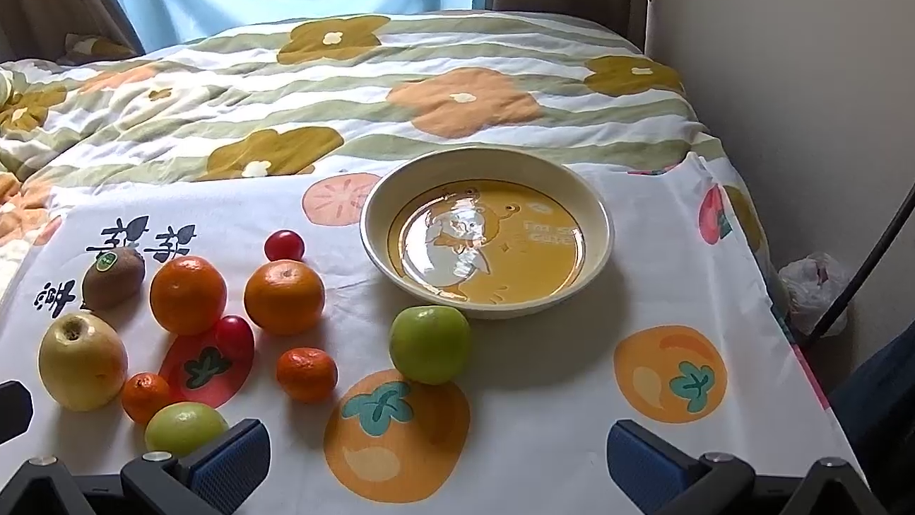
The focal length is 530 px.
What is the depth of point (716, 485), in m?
0.08
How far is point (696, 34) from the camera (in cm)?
110.7
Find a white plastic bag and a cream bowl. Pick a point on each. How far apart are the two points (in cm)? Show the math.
White plastic bag: at (817, 278), depth ~ 75.5 cm
Cream bowl: at (472, 163), depth ~ 48.1 cm
Gap in the image plane ~ 65.3 cm
Depth gap = 75.5 - 48.1 = 27.4 cm
Distance = sqrt(gap in the image plane**2 + depth gap**2) = sqrt(65.3**2 + 27.4**2) = 70.8 cm
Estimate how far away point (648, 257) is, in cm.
42.7
